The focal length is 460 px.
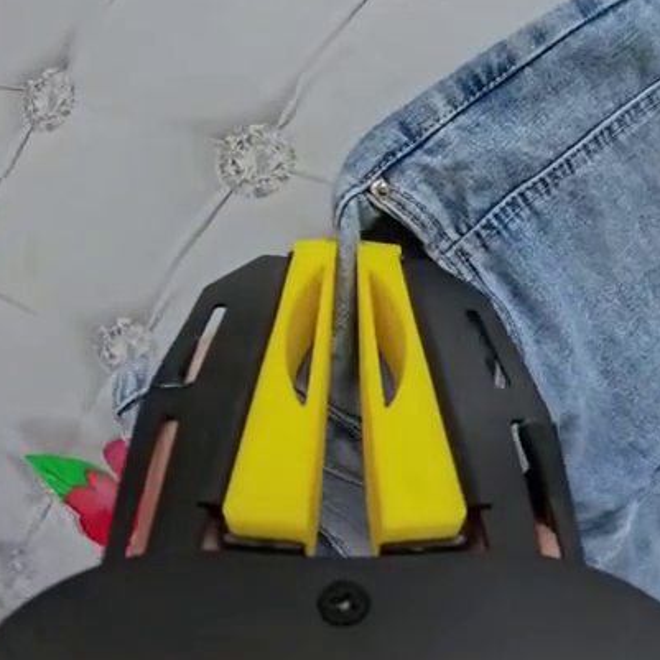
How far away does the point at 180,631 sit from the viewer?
0.165ft

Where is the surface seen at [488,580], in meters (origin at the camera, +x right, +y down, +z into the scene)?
(0.020, 0.033, 0.054)

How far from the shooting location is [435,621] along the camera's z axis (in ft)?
0.167

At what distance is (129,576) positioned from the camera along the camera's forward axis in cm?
5.5

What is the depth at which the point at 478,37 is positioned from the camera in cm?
15.4

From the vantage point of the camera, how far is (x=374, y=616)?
52 millimetres

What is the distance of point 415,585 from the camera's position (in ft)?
0.178

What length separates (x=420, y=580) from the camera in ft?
0.179

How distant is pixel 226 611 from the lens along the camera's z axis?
0.052m

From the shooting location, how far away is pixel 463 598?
0.053 meters
